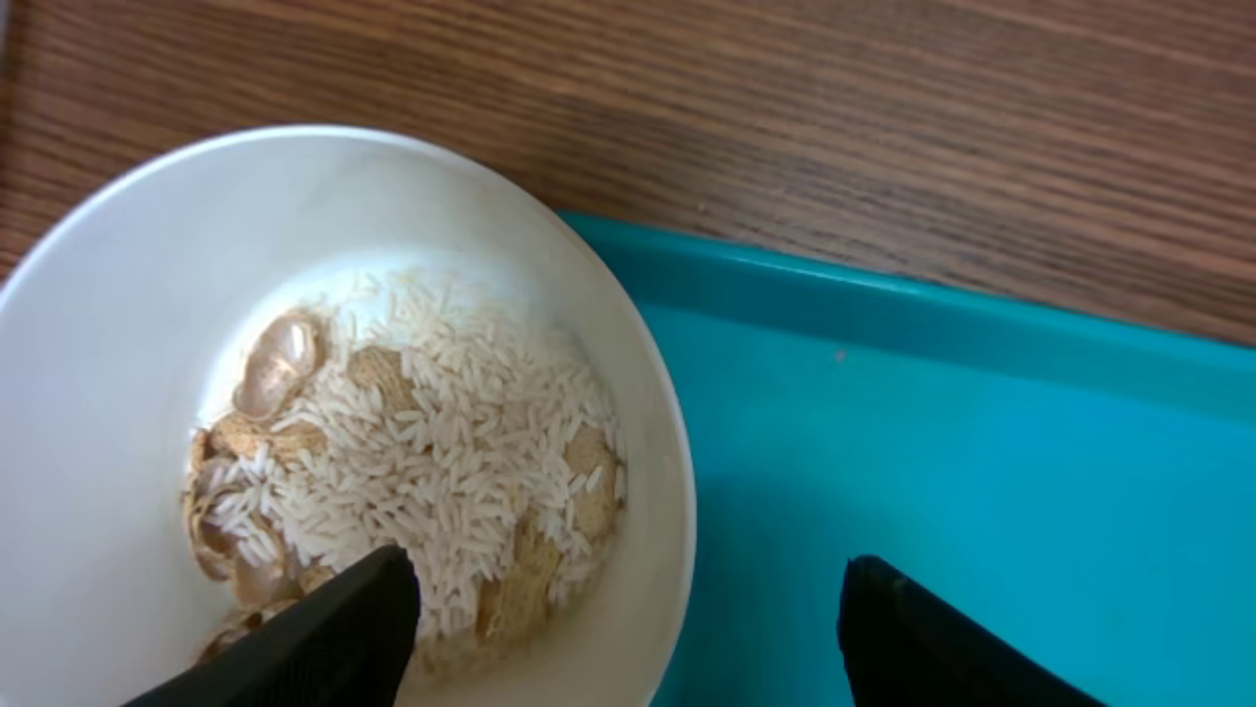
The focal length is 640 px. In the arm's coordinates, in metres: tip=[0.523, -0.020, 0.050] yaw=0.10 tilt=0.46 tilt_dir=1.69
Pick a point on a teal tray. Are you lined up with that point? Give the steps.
Teal tray: pixel (992, 440)
Going straight down, the gripper lands at: (626, 524)
Gap right in the image ≈ 0.082 m
Gap up in the image ≈ 0.015 m
Image right, in the arm's axes = (cos(yaw), sin(yaw)) = (cos(0.10), sin(0.10)) = (0.995, 0.100)
Image up, in the arm's axes = (-sin(yaw), cos(yaw)) = (-0.100, 0.995)
Move = gap right * image right + gap up * image up = 0.082 * (0.995, 0.100) + 0.015 * (-0.100, 0.995) = (0.080, 0.023) m
Target = tip + move = (0.523, -0.020) + (0.080, 0.023) = (0.603, 0.003) m
Length of the move = sqrt(0.080^2 + 0.023^2) = 0.083 m
Lined up (within 0.02 m)? 0.083 >= 0.02, so no
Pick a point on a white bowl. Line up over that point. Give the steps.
White bowl: pixel (271, 205)
Going straight down, the gripper lands at: (626, 524)
Gap right in the image ≈ -0.063 m
Gap up in the image ≈ 0.060 m
Image right, in the arm's axes = (cos(yaw), sin(yaw)) = (cos(0.10), sin(0.10)) = (0.995, 0.100)
Image up, in the arm's axes = (-sin(yaw), cos(yaw)) = (-0.100, 0.995)
Move = gap right * image right + gap up * image up = -0.063 * (0.995, 0.100) + 0.060 * (-0.100, 0.995) = (-0.069, 0.053) m
Target = tip + move = (0.523, -0.020) + (-0.069, 0.053) = (0.454, 0.033) m
Length of the move = sqrt((-0.069)^2 + 0.053^2) = 0.087 m
Lined up to begin with (within 0.02 m)? 0.087 >= 0.02, so no
